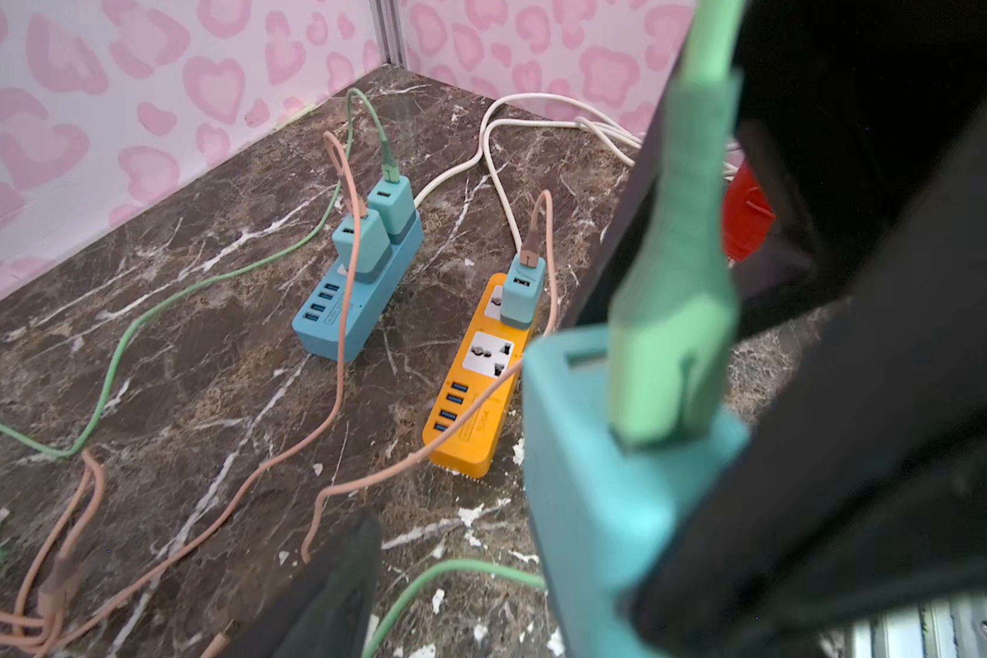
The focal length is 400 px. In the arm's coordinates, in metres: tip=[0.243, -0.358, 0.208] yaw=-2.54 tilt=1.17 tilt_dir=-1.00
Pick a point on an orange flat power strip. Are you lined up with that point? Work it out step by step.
Orange flat power strip: at (480, 431)
Going straight down, the gripper lands at: (503, 605)
Gap right in the picture ≈ -0.019 m
Gap up in the picture ≈ 0.092 m
Picture right, in the arm's axes = (cos(yaw), sin(yaw)) = (cos(-2.54), sin(-2.54)) = (-0.824, -0.566)
Picture up, in the arm's axes = (-sin(yaw), cos(yaw)) = (0.566, -0.824)
Move = gap right × picture right + gap up × picture up = -0.019 × (-0.824, -0.566) + 0.092 × (0.566, -0.824) = (0.068, -0.065) m
Goal = tip + move = (0.243, -0.358) + (0.068, -0.065) = (0.311, -0.423) m
Distance to move = √(0.068² + (-0.065)²) = 0.094 m
Lined up (within 0.02 m)? 0.094 ≥ 0.02, so no
